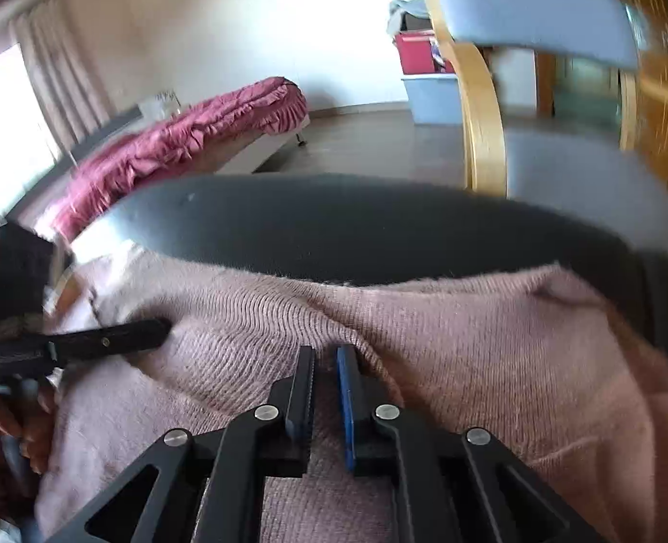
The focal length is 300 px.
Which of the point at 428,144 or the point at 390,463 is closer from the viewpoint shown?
the point at 390,463

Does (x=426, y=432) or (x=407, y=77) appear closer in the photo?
(x=426, y=432)

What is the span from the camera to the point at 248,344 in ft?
0.431

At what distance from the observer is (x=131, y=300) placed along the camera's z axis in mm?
191

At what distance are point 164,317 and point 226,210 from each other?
0.533 ft

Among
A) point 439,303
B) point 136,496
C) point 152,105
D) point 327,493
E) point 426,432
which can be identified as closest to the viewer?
point 136,496

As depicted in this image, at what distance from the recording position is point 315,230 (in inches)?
8.90

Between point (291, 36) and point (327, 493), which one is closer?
point (327, 493)

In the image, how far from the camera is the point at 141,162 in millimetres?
894

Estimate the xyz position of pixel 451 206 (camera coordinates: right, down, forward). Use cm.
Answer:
(8.6, -4.8, 20.3)

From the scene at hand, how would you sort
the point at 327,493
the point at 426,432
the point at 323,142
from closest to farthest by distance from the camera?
the point at 426,432 → the point at 327,493 → the point at 323,142

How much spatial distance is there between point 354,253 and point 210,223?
17.6 centimetres

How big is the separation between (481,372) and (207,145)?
1.340 meters

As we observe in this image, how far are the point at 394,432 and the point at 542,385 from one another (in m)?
0.071

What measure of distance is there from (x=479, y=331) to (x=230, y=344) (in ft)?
0.369

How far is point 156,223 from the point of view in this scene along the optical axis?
35.2 centimetres

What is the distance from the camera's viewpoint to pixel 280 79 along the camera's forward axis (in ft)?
5.228

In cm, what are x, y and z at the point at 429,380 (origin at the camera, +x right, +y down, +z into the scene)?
(3.7, 4.1, 10.4)

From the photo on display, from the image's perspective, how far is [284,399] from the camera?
0.082 m

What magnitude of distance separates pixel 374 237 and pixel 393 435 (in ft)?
0.496

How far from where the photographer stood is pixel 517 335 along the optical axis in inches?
4.10

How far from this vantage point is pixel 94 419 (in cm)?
13.0

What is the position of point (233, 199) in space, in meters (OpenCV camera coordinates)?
(-0.111, -0.080, 0.313)
